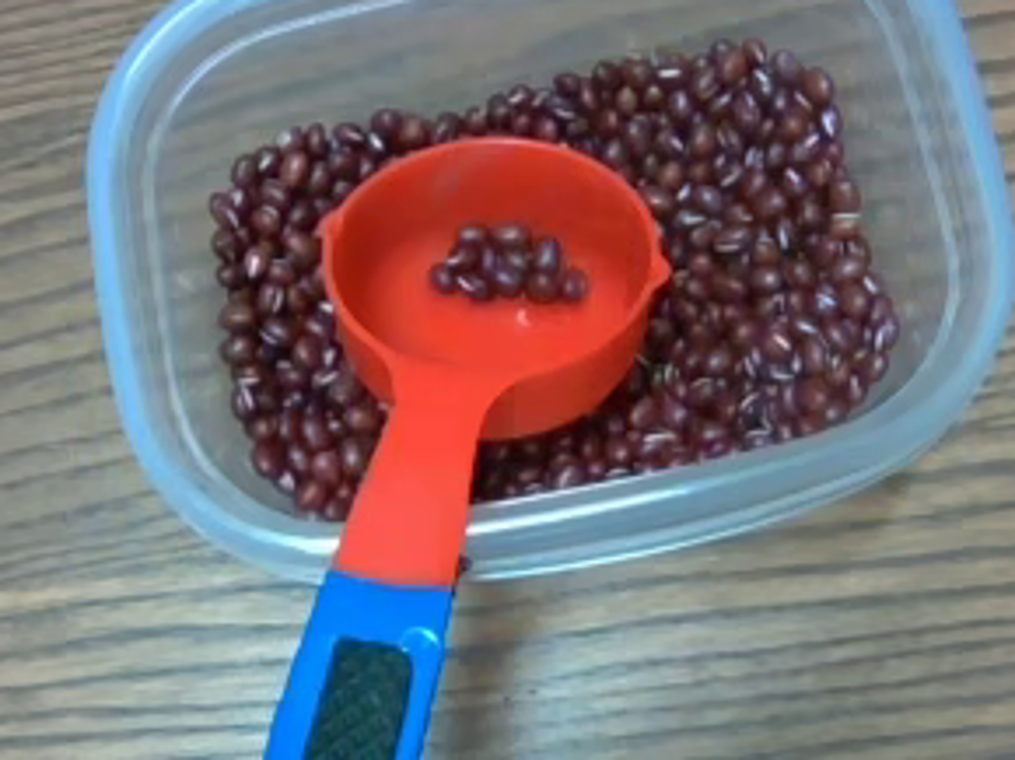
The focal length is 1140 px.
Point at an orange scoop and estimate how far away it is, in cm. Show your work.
Pixel: (533, 376)
Edges: (355, 367), (634, 353)
Size in the image = sqrt((634 - 355)**2 + (367 - 353)**2) = 279 px
Actual size ~ 5.2 cm
Distance from the camera = focal length * actual size / size in the image = 1140 * 5.2 / 279 = 21.2 cm
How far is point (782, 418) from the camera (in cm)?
22.6
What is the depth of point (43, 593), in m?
0.269
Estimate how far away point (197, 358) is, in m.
0.218
